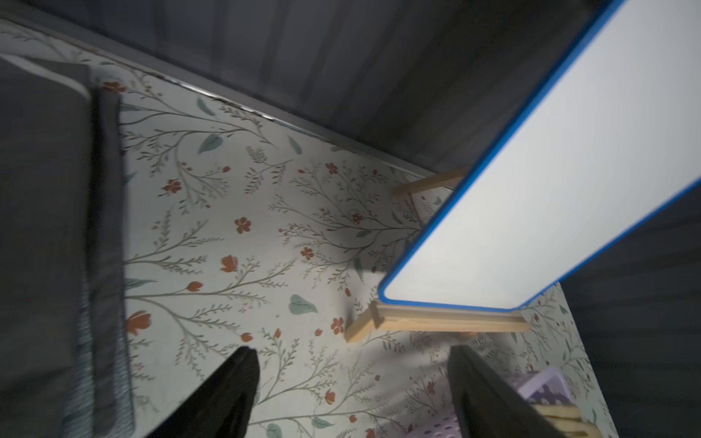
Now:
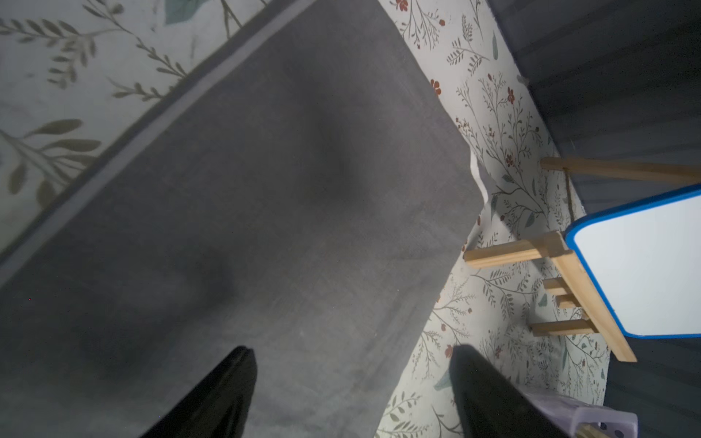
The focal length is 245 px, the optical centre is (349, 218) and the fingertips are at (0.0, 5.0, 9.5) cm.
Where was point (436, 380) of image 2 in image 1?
out of view
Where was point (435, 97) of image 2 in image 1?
[246, 232]
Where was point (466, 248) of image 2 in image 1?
[345, 326]
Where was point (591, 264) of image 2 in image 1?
[422, 299]
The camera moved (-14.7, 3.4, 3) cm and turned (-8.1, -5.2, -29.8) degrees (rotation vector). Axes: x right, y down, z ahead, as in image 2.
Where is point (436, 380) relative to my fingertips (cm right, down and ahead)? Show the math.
Match in image 1: out of view, so can't triangulate
Estimated depth ≈ 22.9 cm
Right of the camera ≈ 8.2 cm
Down from the camera ≈ 14.2 cm
From the fingertips = (right, down, depth) - fingertips = (8.2, 14.2, 22.9) - (0.0, 5.0, 9.5) = (8.2, 9.2, 13.4) cm
Is that point where the fingertips would close? no
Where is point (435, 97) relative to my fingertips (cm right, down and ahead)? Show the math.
Match in image 1: (246, 232)
Lens distortion: small
Without the rotation = (246, 232) rotated by (8.1, 5.2, 29.8) degrees = (284, 152)
Shift in x = 284 - 435 = -151 px
Pixels from centre = 284 - 349 = -65 px
Depth = (focal length · move right - pixels from centre · move ahead) / shift = (245 · (-14.7) - (-65) · 3) / (-151) = (-3601.5 - (-195)) / (-151) = -3406.5 / (-151) = 22.6 cm
Right of the camera ≈ 7.9 cm
Down from the camera ≈ -10.4 cm
From the fingertips = (right, down, depth) - fingertips = (7.9, -10.4, 22.6) - (0.0, 5.0, 9.5) = (7.9, -15.4, 13.1) cm
Is that point where the fingertips would close? no
